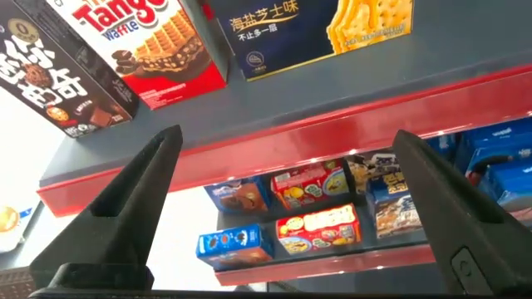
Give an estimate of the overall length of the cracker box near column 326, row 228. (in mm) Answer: 145
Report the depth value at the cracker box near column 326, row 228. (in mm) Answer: 478
